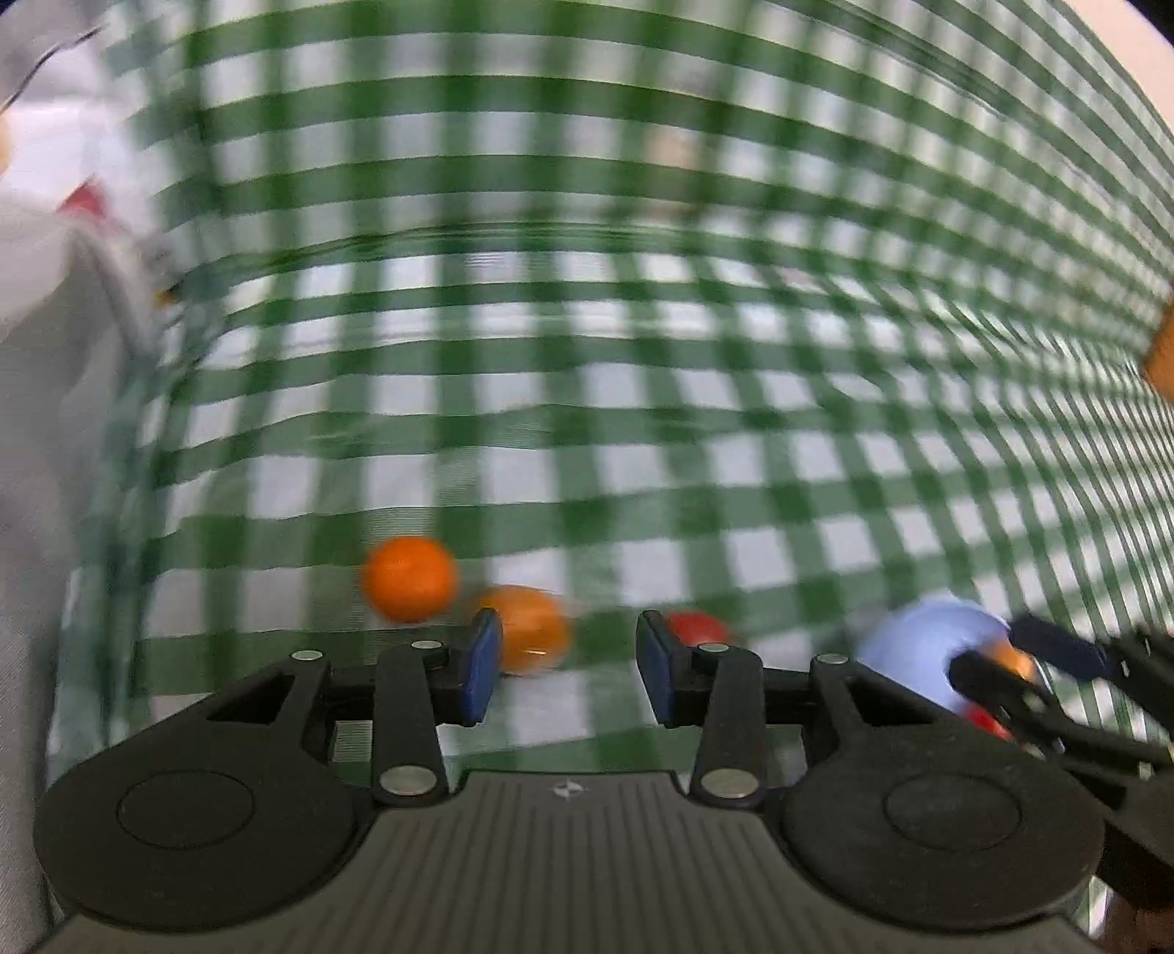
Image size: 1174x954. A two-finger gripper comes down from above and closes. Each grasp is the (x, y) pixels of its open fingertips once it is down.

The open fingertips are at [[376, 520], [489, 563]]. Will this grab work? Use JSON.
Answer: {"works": false, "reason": "slips"}

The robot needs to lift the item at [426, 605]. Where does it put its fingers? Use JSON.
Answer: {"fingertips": [[344, 595], [474, 576]]}

